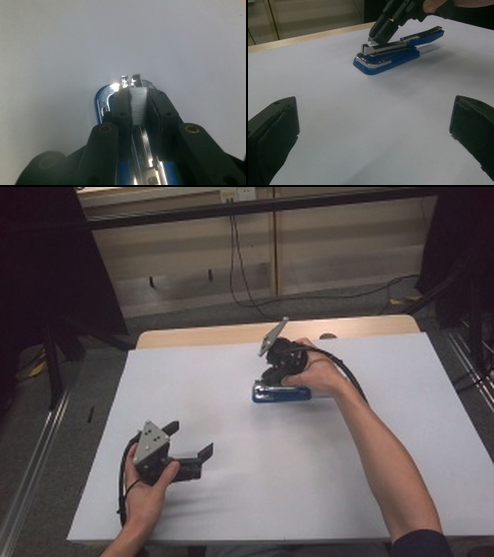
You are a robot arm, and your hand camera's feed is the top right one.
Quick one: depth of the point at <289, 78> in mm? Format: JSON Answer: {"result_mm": 254}
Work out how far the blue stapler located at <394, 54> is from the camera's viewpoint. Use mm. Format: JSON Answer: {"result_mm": 309}
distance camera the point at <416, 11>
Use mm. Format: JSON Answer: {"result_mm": 262}
